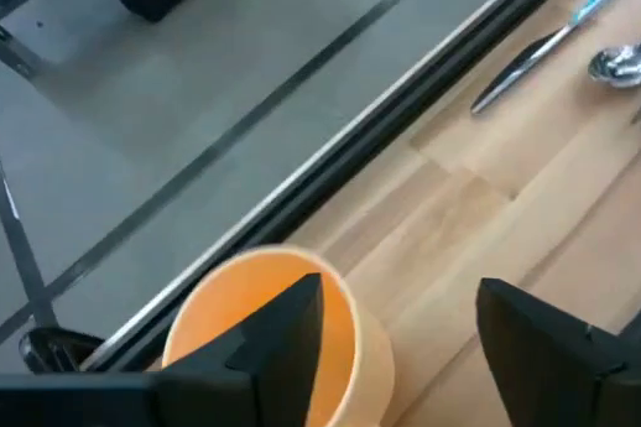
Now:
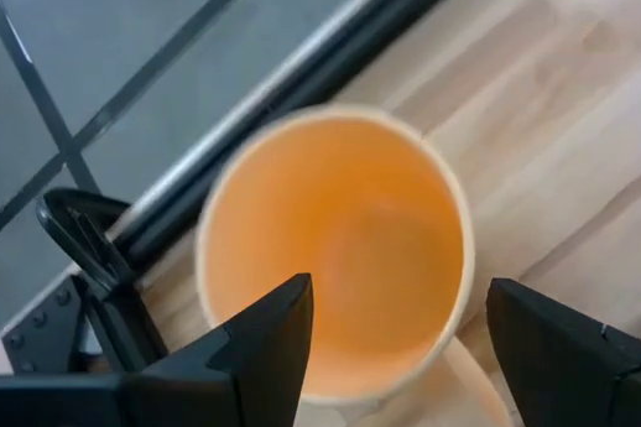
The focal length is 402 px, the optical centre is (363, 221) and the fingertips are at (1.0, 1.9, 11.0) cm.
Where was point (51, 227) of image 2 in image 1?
[31, 359]
